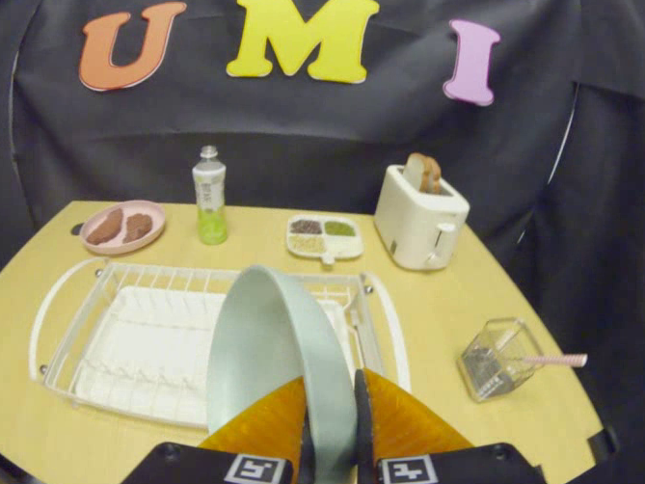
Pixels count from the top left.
whats closer to the camera the small divided tray located at [324, 237] or the green bottle located at [209, 198]
Use a full sentence. Comparing how far the small divided tray located at [324, 237] and the green bottle located at [209, 198] are from the camera, the nearer is the green bottle.
Give me the depth of pixel [539, 157]. Tell me briefly. Pixel [539, 157] appears at a camera distance of 82.9 centimeters.
camera to pixel [240, 136] distance pls
Tell me briefly. Pixel [240, 136] has a depth from the camera of 73.2 centimeters.
I want to know how far the green bottle located at [209, 198] is from the small divided tray located at [324, 237]. Use a full sentence. Going straight from the green bottle located at [209, 198] to the small divided tray located at [324, 237] covers 26.3 centimeters.
I'd like the distance from the camera to pixel [568, 213]. Use a full sentence. From the viewpoint of this photo, pixel [568, 213] is 75.9 centimeters away.
